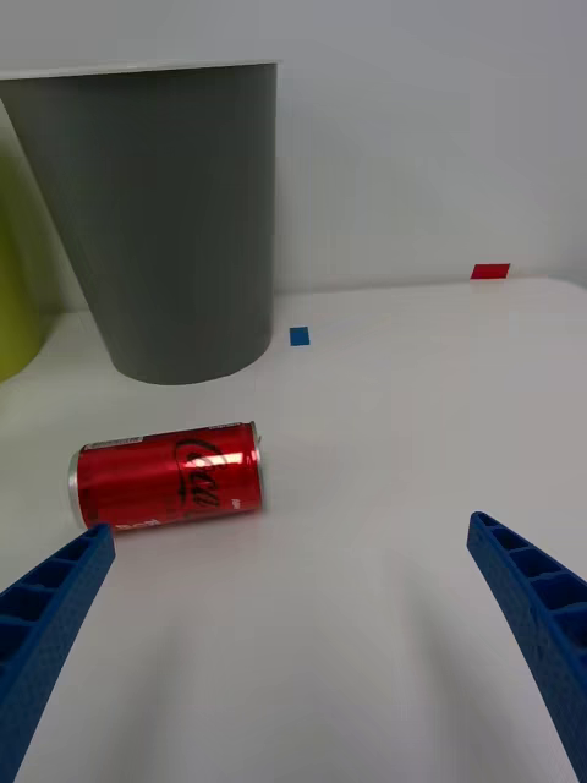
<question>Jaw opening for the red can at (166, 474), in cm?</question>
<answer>roughly 5.1 centimetres</answer>
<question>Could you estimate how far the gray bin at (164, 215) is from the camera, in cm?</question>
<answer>roughly 32.8 centimetres</answer>
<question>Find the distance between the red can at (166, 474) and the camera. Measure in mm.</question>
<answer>roughly 261 millimetres</answer>
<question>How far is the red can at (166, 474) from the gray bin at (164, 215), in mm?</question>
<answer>roughly 180 millimetres</answer>
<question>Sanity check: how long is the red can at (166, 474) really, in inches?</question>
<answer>roughly 4.1 inches</answer>
